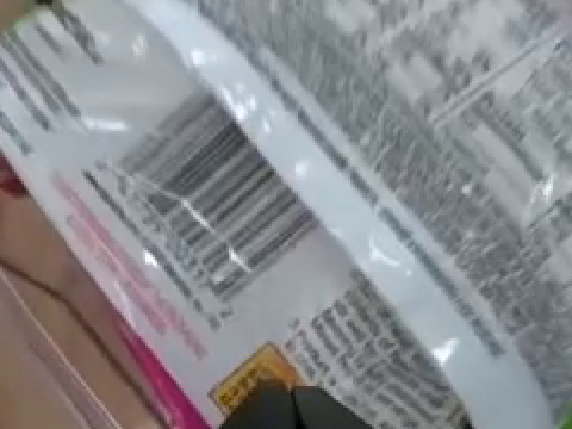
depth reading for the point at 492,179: 12.3 cm
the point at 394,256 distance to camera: 11.8 cm
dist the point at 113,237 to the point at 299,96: 3.8 cm
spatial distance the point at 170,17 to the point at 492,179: 5.9 cm
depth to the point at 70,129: 13.2 cm
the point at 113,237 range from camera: 12.8 cm
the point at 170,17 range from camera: 13.2 cm
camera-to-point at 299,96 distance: 12.5 cm
